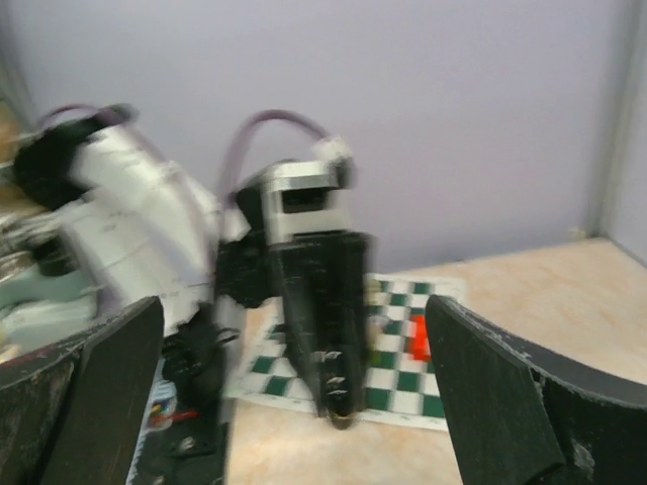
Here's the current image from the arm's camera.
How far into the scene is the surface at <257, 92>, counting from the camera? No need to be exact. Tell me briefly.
Relative to the camera, the surface at <257, 92> sits at a depth of 29 in.

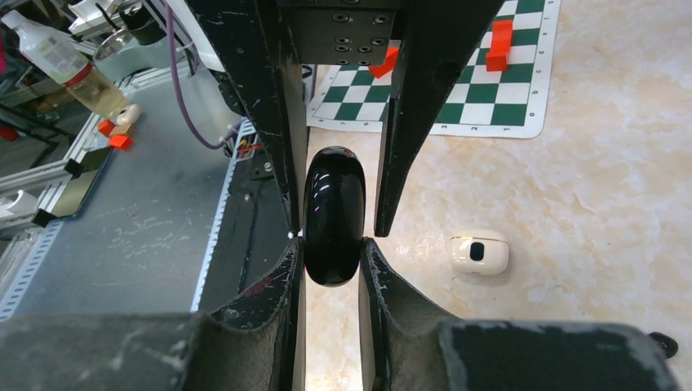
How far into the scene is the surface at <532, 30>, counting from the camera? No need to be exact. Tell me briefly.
Relative to the camera, the surface at <532, 30> sits at a depth of 19 in.

